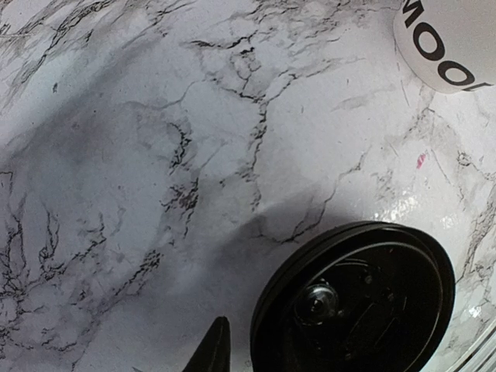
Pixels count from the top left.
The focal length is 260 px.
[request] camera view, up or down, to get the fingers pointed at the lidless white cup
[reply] up
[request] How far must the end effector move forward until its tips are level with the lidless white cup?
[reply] 4 centimeters
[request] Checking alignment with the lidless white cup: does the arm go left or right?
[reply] right
